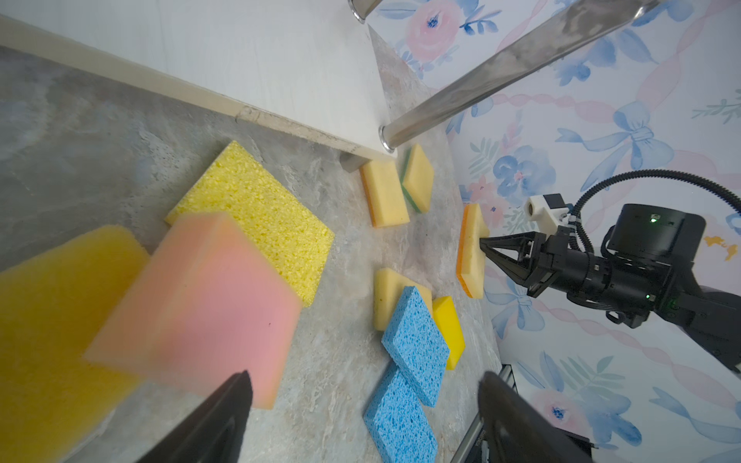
Sorting by position in the frame with the highest in the image listed first, which of the pale yellow sponge located at (237, 188) or the pink sponge located at (202, 322) comes first?
=> the pale yellow sponge
Suppose wrapping paper unrolled sideways across the frame reached the orange-backed sponge located at (63, 291) first and the pink sponge located at (202, 322) second. Which edge, left or right, did it start at?
=> left
Should a gripper that must stay clear of the blue sponge located at (395, 417) avoid moving left from the pink sponge located at (202, 322), as seen by the camera?
=> no
If the hand sits mid-frame, which side of it, left or right, has more room to spare because of the orange-backed sponge located at (63, 291)?
=> right
If you slide a card upward over the picture from the bottom, which of the pale yellow sponge located at (237, 188) or the pink sponge located at (202, 322) disappears later?
=> the pale yellow sponge
